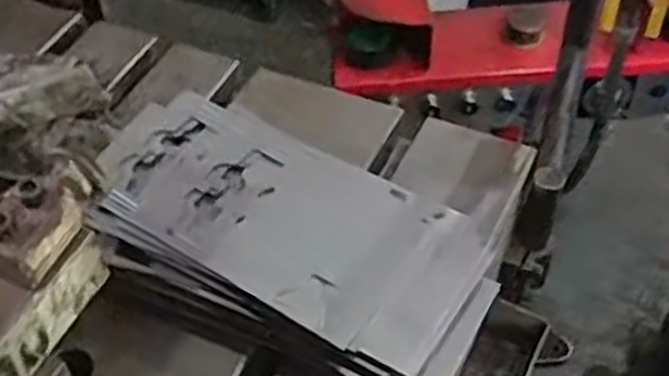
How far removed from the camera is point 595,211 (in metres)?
1.815

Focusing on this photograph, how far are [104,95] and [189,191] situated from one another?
0.196 metres

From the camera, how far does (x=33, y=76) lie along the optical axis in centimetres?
77.6

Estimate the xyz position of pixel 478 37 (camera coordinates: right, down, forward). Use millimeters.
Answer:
(209, -218, 1268)

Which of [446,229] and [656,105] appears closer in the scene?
[446,229]

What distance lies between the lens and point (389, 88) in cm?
126.5

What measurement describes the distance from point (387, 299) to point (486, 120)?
783 mm

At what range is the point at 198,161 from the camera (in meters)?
0.689

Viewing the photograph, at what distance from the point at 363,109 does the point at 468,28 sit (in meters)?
0.493

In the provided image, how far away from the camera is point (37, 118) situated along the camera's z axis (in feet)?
2.497

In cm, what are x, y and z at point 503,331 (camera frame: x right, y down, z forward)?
(19.7, 16.7, 99.3)

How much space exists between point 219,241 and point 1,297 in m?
0.170

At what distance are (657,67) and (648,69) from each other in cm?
1.3

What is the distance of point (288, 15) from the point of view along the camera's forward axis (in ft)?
9.231

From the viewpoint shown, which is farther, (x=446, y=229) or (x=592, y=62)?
(x=592, y=62)

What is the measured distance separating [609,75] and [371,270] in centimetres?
79.5

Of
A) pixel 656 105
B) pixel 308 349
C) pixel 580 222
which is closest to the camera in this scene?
pixel 308 349

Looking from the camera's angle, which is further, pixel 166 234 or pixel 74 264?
pixel 166 234

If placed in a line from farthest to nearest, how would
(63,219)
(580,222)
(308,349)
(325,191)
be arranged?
(580,222), (325,191), (308,349), (63,219)

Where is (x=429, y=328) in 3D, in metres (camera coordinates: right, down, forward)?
(0.067, 0.099, 0.597)

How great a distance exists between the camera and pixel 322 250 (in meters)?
0.623

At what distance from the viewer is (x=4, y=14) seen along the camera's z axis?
1.013 m

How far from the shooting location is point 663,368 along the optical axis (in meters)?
1.699
